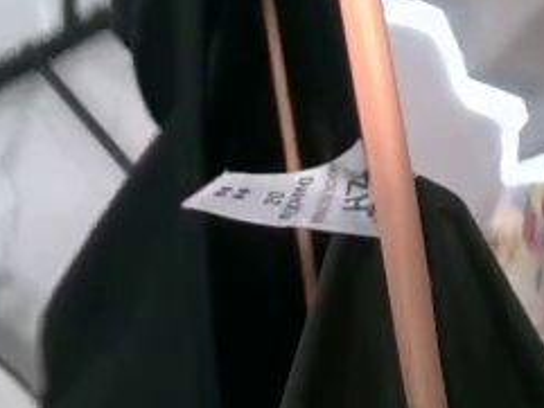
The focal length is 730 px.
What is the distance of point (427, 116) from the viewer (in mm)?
1440

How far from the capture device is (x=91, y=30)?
50.91 inches

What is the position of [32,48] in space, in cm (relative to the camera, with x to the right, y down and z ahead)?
(-39.1, -25.5, 124.5)

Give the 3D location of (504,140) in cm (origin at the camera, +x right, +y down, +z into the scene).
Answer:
(47.0, -12.8, 145.8)

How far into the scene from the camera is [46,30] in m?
1.305

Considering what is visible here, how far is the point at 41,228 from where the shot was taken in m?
1.196

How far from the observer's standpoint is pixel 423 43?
4.892ft

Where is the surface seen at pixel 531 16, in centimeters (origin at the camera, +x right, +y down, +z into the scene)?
(45.5, -32.9, 126.1)

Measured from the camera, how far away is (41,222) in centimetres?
119.9

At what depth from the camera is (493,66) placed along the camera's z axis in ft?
4.577

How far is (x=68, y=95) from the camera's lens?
1.271 meters

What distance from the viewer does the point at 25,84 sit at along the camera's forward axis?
1.261 meters
